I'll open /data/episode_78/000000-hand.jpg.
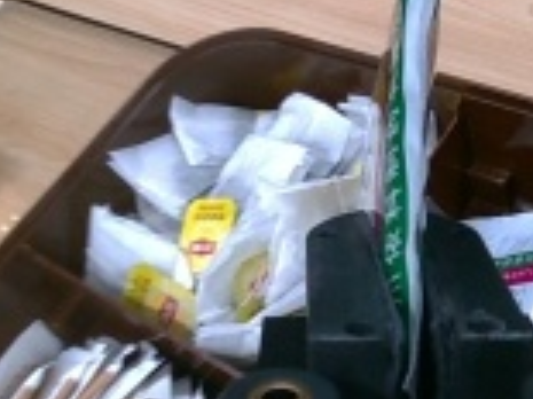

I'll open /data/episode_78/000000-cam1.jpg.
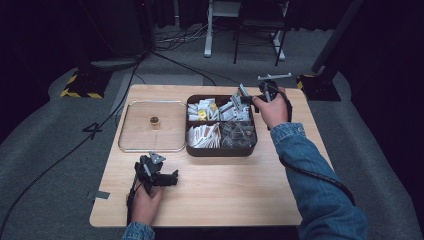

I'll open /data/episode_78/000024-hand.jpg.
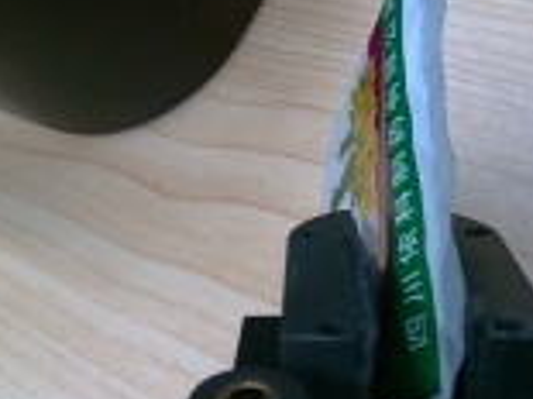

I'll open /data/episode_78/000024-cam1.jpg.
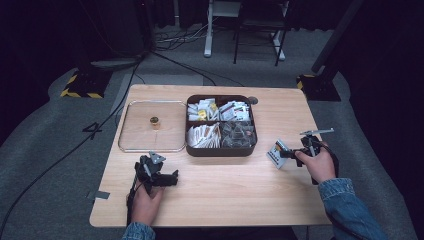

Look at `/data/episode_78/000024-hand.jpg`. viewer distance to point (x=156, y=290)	17.6 centimetres
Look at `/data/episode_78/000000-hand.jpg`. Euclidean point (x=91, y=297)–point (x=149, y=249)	2.7 centimetres
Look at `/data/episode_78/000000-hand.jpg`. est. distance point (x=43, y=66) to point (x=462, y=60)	24.7 centimetres
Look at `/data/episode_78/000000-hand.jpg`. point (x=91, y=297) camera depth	27.4 centimetres
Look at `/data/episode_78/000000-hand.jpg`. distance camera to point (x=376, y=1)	39.6 centimetres
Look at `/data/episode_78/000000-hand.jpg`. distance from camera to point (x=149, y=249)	28.2 centimetres
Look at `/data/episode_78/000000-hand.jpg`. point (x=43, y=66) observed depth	45.5 centimetres
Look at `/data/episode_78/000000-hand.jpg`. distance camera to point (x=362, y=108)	29.2 centimetres
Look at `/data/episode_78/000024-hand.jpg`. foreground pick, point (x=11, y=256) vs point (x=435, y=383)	Point (x=435, y=383)
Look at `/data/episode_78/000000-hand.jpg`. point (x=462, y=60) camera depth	35.4 centimetres
